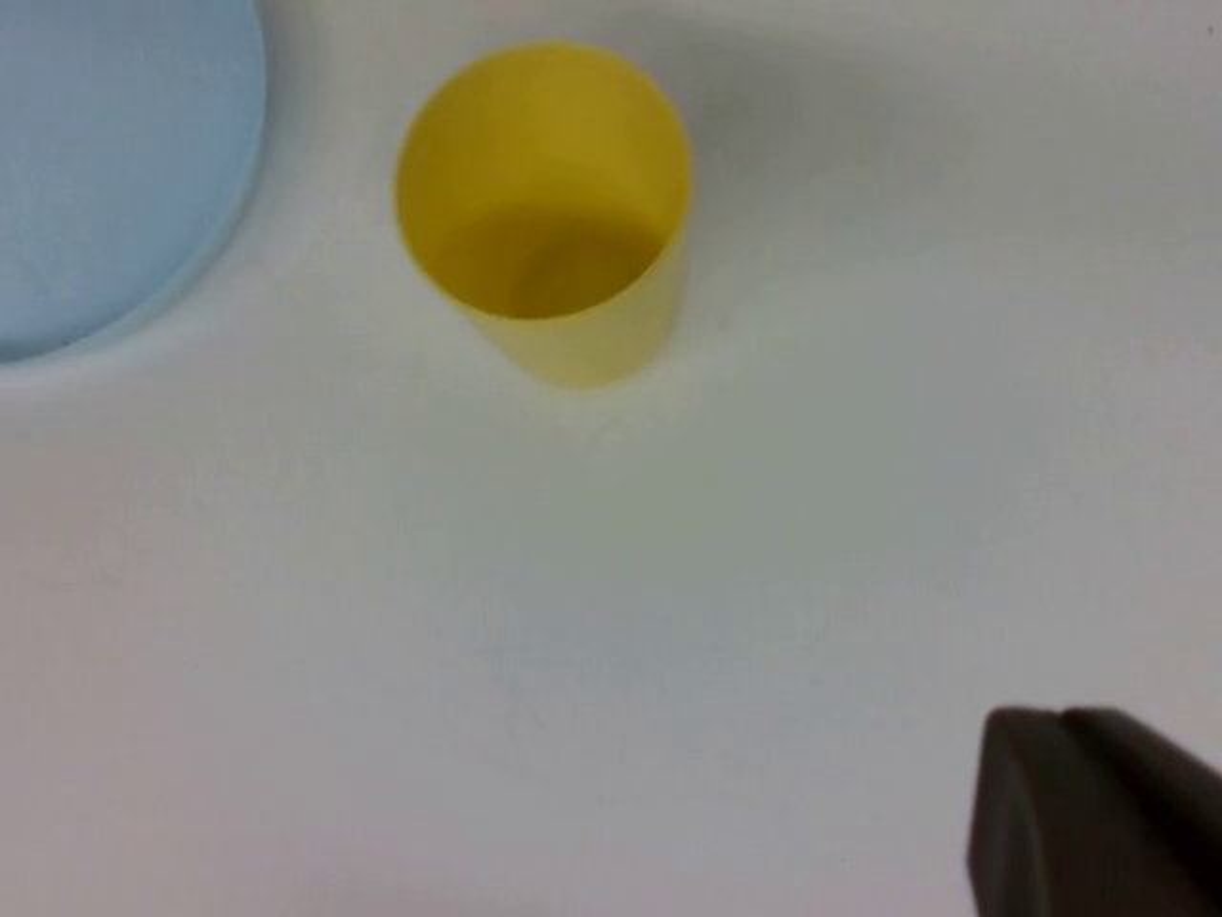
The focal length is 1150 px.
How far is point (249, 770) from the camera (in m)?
0.364
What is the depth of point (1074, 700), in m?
0.342
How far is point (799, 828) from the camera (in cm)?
34.2
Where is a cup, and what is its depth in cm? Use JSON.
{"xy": [543, 201], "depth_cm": 36.8}
